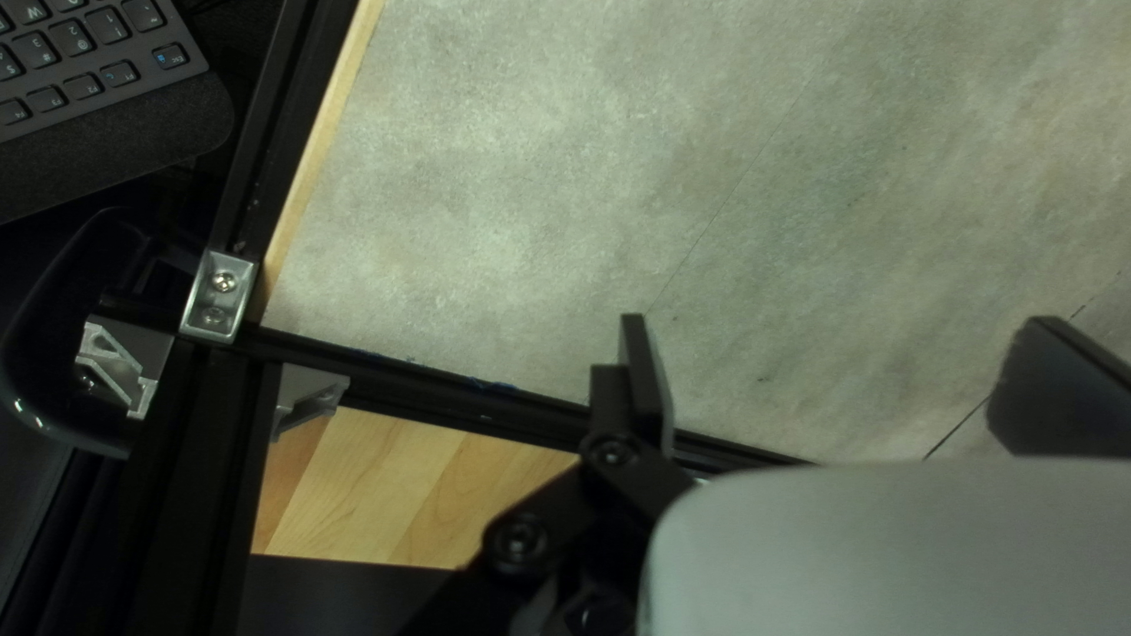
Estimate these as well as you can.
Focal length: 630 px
Tip to tip, the metal bracket seen at (225, 272) measures about 34 millimetres.
